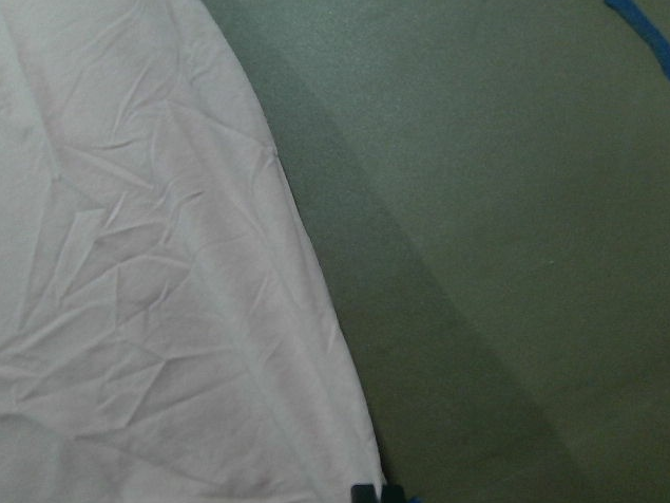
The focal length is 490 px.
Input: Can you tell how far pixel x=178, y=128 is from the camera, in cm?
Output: Roughly 23.4 centimetres
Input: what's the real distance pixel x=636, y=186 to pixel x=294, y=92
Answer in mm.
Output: Roughly 153 millimetres
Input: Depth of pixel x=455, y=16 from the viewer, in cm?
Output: Roughly 22.5 centimetres
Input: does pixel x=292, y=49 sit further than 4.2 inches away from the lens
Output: Yes
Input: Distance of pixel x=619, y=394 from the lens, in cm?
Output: Roughly 18.1 centimetres
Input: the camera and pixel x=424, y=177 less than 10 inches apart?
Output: Yes
